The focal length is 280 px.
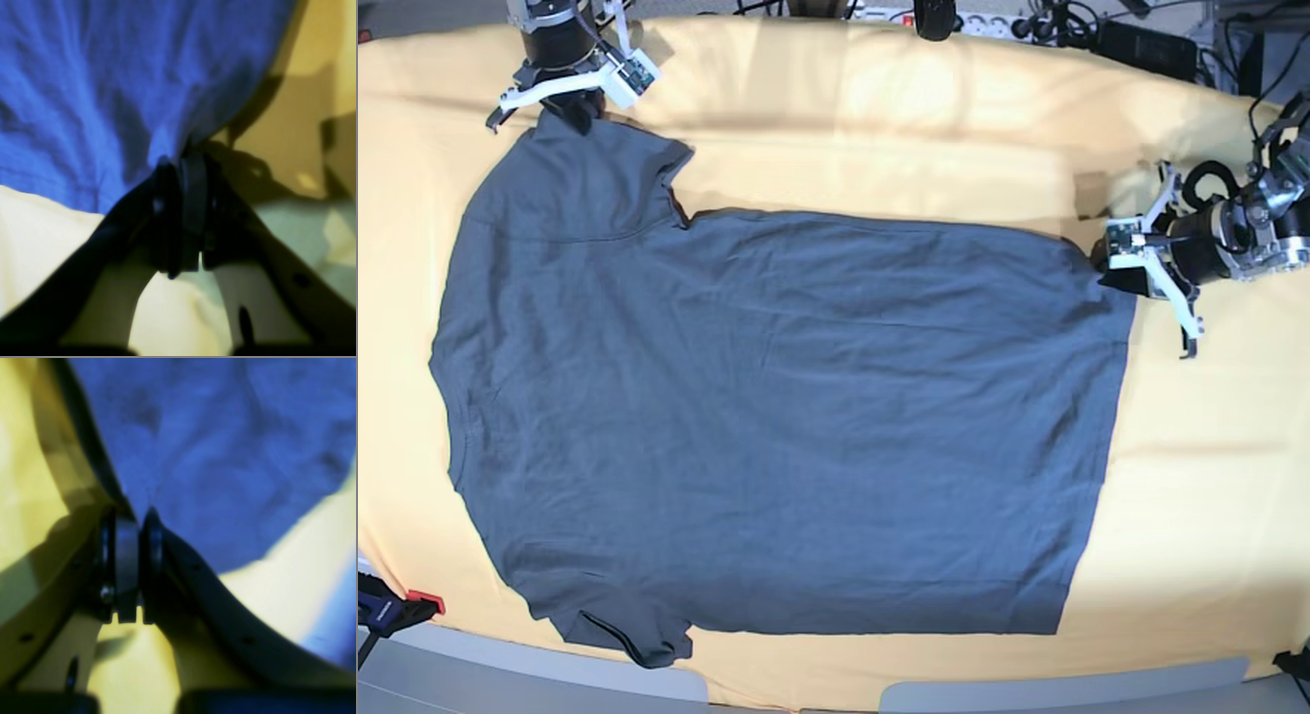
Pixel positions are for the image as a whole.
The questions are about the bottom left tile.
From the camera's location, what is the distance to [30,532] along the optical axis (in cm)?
9.7

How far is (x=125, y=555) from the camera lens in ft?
0.300

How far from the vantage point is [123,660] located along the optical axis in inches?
6.36

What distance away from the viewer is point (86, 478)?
0.105 meters

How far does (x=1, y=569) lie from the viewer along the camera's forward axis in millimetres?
94

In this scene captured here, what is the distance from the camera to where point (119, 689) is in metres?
0.166

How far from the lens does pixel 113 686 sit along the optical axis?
0.161 meters

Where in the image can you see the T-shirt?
[241,453]

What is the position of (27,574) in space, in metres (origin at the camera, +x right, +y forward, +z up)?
(-0.058, 0.100, -0.015)

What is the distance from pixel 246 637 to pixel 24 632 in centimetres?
4.6

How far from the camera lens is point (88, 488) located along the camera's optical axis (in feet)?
0.350

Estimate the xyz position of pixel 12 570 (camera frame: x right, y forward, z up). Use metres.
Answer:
(-0.062, 0.097, -0.013)
